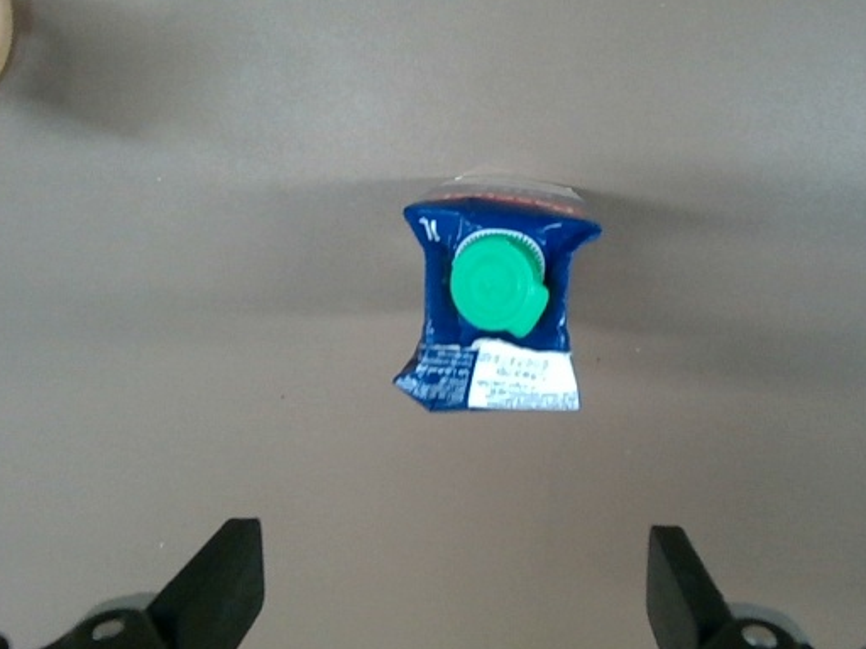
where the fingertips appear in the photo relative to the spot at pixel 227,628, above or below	above
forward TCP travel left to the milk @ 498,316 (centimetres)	6.0
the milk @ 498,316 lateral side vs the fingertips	right
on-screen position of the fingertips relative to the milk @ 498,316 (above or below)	below
